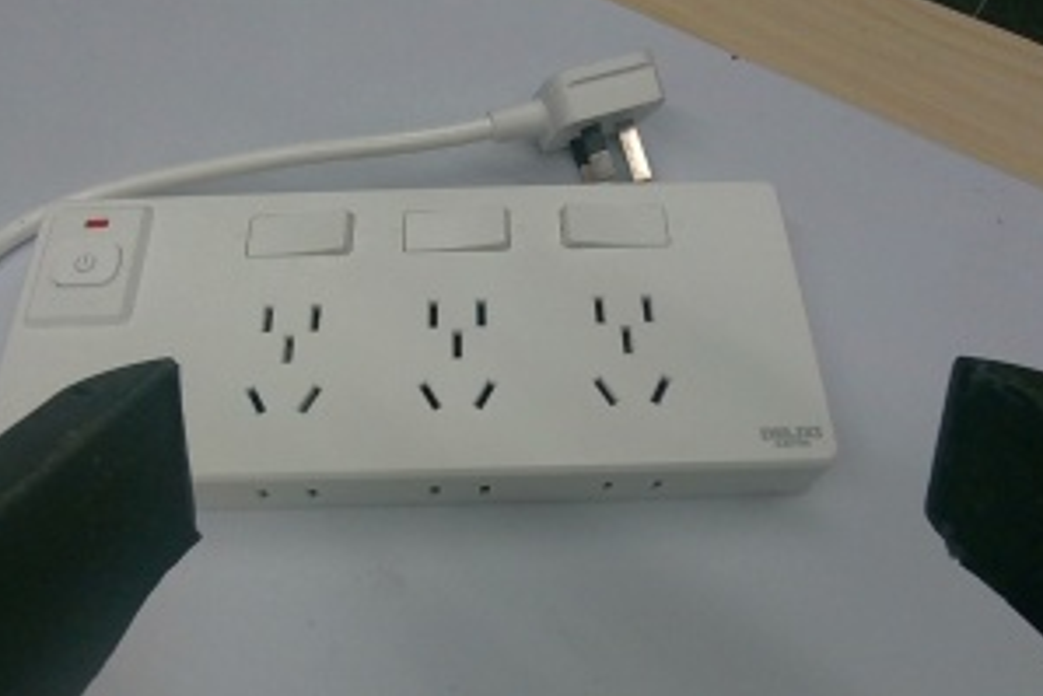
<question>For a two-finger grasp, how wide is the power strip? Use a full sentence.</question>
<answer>A grasp on the power strip requires a jaw opening of about 8.7 cm.</answer>
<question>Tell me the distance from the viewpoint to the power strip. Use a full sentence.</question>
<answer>From the viewpoint of this photo, the power strip is 19.8 cm away.</answer>
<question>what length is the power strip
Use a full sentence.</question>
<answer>In the real world, the longest dimension of the power strip is about 21.1 cm.</answer>
